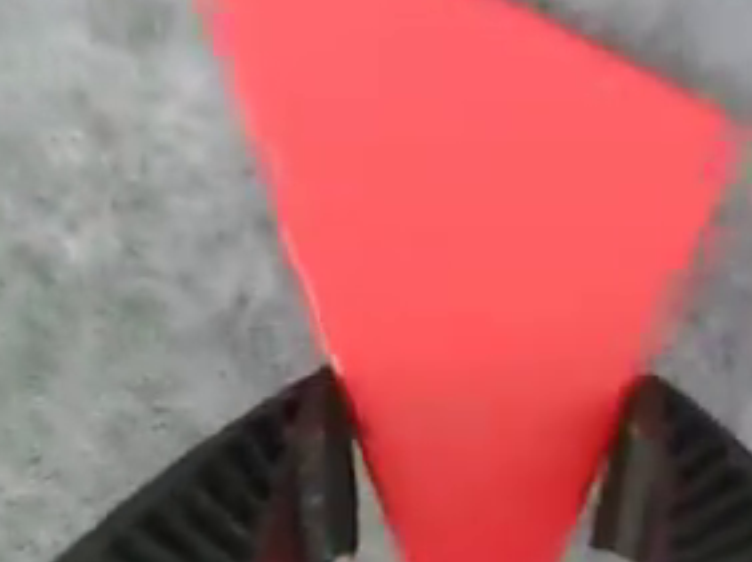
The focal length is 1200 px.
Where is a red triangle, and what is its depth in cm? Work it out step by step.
Pixel: (497, 193)
Endpoints: (304, 288), (732, 126)
Size in pixels = sqrt((732 - 304)**2 + (288 - 126)**2) = 458 px
Real size ~ 5.0 cm
Distance = focal length * real size / size in pixels = 1200 * 5.0 / 458 = 13.1 cm
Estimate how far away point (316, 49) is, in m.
0.123
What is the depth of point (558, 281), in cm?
12.8
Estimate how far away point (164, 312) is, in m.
0.156
